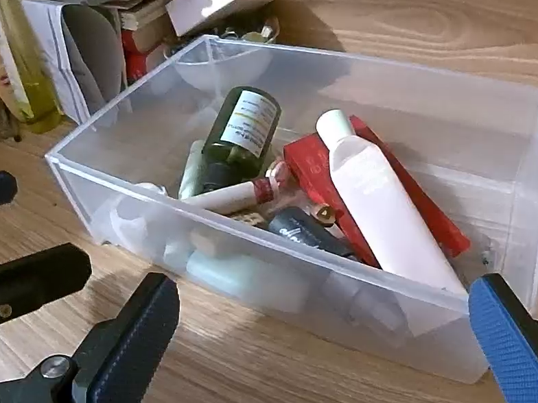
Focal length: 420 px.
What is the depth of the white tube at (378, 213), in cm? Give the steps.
Physical size ≈ 3.1 cm
Endpoints: (357, 226), (409, 195)
Apparent size = √((409 − 357)² + (226 − 195)²) = 61 px
Depth = focal length × physical size ÷ apparent size = 420 × 3.1 ÷ 61 = 21.3 cm
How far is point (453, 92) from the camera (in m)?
0.25
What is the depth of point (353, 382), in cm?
18.2
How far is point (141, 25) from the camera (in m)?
0.34
